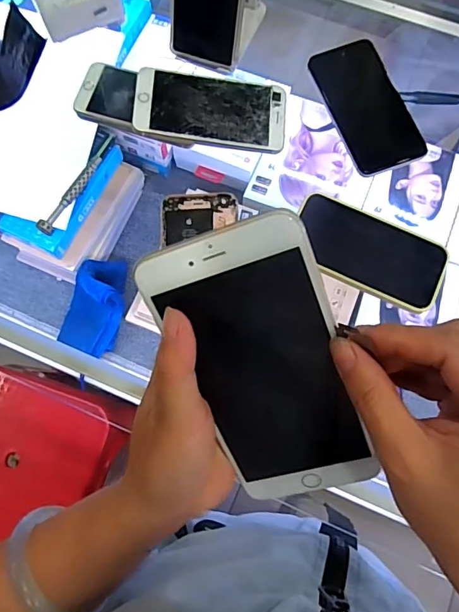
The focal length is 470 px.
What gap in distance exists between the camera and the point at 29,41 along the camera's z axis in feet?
1.70

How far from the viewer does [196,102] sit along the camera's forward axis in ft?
1.58

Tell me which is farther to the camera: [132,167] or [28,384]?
[28,384]

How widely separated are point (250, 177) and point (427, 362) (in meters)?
0.59

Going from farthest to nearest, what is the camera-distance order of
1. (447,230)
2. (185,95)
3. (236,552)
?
(447,230)
(185,95)
(236,552)

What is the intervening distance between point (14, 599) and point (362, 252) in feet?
1.24

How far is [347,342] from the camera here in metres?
0.21

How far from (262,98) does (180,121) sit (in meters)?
0.09

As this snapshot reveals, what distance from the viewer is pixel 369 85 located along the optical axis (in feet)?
1.66

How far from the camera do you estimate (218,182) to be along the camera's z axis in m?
0.76

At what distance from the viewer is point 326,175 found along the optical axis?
739 mm

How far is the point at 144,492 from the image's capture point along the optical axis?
0.22 metres

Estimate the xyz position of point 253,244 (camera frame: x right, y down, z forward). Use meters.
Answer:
(0.010, -0.026, 0.197)

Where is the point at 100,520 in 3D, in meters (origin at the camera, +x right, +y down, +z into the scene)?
(-0.063, 0.104, 0.231)

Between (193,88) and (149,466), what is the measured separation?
1.313 feet

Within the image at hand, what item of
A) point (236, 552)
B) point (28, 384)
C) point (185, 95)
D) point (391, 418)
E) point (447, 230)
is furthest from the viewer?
point (28, 384)

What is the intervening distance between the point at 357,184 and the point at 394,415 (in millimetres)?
604

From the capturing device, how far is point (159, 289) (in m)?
0.21

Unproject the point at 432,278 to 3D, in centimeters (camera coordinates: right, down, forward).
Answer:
(19.2, -2.6, 44.9)

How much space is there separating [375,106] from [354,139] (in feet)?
0.15

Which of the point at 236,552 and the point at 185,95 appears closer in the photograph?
the point at 236,552

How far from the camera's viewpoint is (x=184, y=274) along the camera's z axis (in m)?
0.20

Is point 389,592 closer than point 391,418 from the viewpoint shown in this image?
No
